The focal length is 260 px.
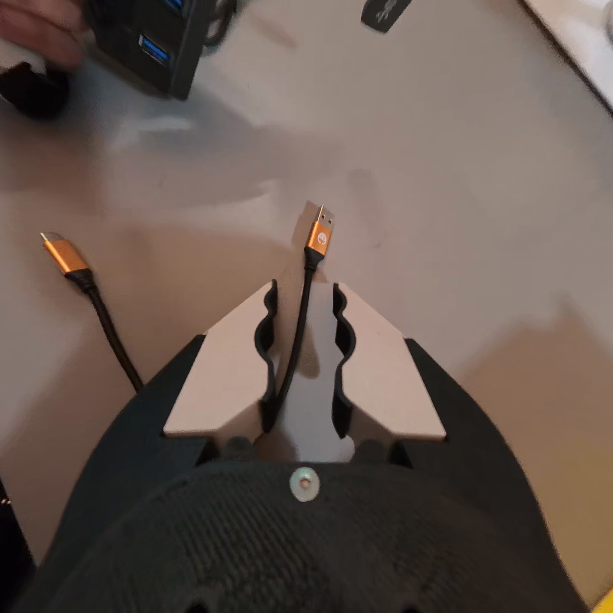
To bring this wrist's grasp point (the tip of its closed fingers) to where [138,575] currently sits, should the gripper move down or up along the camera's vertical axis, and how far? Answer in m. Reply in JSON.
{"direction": "down", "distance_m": 0.056}

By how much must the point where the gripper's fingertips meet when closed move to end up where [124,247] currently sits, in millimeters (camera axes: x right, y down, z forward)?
(-109, -21, 2)

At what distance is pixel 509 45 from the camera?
215 mm

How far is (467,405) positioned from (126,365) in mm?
159

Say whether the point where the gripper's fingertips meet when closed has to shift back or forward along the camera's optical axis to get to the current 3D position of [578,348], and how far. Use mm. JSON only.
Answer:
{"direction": "forward", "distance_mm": 19}

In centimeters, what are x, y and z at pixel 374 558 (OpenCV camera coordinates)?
(1.1, 4.0, 4.1)

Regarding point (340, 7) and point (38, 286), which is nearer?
point (38, 286)

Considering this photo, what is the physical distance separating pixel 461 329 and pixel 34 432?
0.816 feet

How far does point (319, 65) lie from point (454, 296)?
0.642ft

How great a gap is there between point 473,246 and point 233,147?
0.18 m

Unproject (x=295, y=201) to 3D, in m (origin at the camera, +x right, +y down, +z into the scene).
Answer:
(-0.007, -0.070, 0.171)

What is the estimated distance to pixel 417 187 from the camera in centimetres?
18.2

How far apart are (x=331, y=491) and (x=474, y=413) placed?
0.04 m

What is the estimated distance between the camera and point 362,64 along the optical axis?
7.74 inches

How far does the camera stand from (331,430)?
0.15 metres

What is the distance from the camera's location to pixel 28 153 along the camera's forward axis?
6.24 inches

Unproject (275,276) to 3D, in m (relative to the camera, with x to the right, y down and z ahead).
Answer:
(-0.019, -0.018, 0.161)

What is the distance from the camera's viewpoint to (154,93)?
17.4 cm

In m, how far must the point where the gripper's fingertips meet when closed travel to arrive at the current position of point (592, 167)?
0.25

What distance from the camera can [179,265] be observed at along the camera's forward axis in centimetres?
15.6

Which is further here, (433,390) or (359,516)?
(433,390)

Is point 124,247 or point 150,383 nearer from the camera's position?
point 150,383

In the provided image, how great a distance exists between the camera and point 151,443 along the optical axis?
0.06 m

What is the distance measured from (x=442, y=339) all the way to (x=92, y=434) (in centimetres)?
20.7

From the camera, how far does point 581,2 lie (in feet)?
0.74

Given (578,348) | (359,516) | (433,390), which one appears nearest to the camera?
(359,516)

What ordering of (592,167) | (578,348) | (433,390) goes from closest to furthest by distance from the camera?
1. (433,390)
2. (578,348)
3. (592,167)
